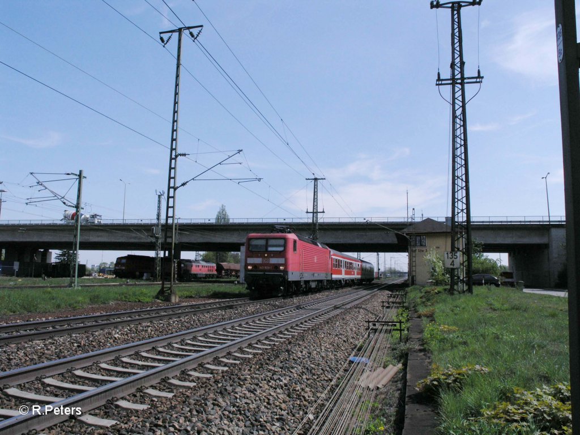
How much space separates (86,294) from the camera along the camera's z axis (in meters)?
19.0

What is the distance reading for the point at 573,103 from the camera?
2.21 m

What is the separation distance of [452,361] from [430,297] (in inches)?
621

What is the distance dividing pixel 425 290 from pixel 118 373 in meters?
23.5

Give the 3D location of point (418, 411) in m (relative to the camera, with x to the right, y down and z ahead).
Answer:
(1.37, 2.07, 4.59)

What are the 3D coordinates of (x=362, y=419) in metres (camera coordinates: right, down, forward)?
(0.87, 2.44, 5.16)

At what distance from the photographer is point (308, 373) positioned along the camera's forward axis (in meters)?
6.89

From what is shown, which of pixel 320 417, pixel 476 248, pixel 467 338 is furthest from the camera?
pixel 476 248

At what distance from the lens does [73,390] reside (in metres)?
5.22

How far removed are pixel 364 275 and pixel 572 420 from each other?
5372 cm

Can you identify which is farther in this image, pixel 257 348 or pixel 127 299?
pixel 127 299

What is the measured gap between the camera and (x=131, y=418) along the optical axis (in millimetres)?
4473

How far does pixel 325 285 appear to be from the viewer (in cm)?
3231

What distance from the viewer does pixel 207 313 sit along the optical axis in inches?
553

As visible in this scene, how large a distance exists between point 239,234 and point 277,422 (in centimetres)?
4714

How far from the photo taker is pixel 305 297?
76.3ft

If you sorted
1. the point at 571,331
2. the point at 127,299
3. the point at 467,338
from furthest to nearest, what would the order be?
1. the point at 127,299
2. the point at 467,338
3. the point at 571,331

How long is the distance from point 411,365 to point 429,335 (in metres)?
2.27

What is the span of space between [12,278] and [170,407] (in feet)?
150

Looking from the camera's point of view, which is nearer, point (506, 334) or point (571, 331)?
point (571, 331)

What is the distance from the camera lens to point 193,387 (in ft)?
18.6

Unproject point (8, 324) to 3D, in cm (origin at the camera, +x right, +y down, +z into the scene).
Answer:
(-635, 242, 970)

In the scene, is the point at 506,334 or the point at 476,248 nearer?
the point at 506,334
